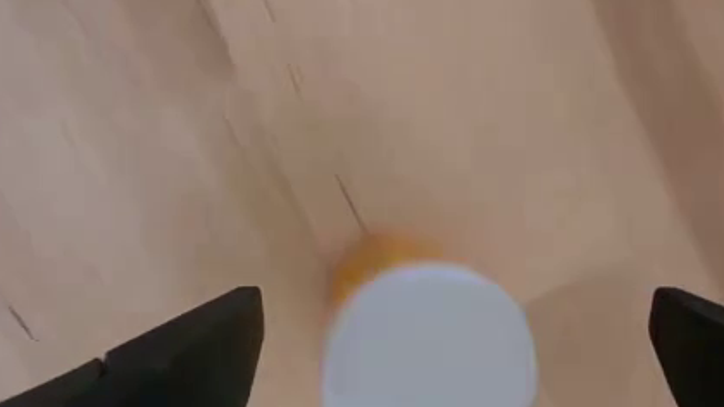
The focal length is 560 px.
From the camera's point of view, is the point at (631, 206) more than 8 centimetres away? Yep
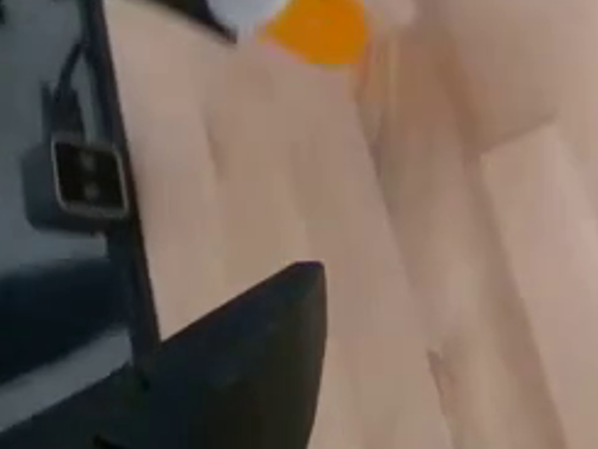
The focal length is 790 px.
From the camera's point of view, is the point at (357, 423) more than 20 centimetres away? Yep
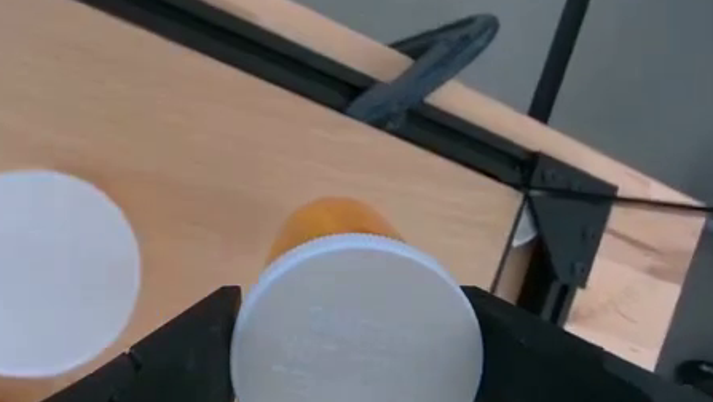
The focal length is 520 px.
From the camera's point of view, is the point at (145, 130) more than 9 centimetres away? Yep
